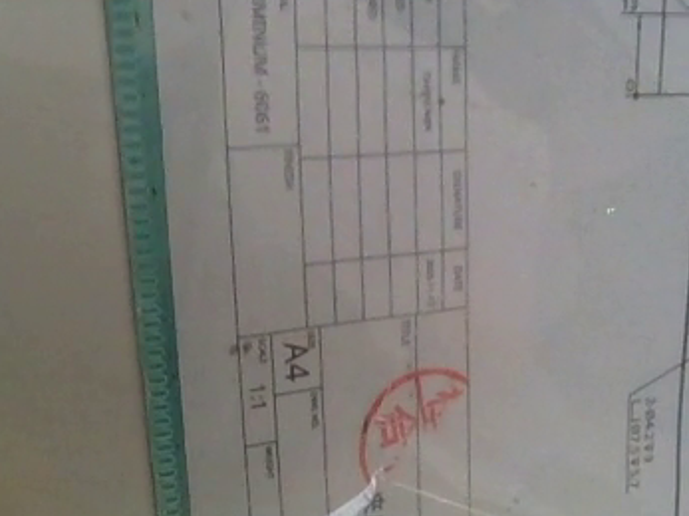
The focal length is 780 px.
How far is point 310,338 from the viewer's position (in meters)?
0.12

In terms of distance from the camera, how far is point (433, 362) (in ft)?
0.41

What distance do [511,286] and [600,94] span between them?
0.04 metres

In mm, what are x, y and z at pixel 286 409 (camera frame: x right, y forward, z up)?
(-9, 116, -23)

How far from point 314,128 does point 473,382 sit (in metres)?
0.05

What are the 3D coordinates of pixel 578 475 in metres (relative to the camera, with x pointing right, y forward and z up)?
(0.043, 0.142, -0.040)

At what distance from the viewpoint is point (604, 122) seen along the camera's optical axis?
0.438 ft

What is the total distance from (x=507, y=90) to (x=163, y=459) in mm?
77

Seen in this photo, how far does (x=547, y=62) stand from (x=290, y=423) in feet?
0.23

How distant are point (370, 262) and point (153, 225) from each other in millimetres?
33

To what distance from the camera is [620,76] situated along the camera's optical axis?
13.4 cm

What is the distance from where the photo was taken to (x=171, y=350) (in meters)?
0.11

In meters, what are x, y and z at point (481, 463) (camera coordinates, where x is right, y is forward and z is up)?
(0.023, 0.133, -0.035)

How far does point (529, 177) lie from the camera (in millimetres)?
129

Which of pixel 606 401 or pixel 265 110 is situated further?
pixel 606 401

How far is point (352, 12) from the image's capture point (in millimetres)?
113

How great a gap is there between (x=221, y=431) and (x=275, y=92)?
49mm

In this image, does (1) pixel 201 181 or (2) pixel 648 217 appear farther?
(2) pixel 648 217

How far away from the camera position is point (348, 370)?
0.392 feet

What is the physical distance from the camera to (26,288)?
3.90 inches

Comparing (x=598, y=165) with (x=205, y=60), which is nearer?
(x=205, y=60)
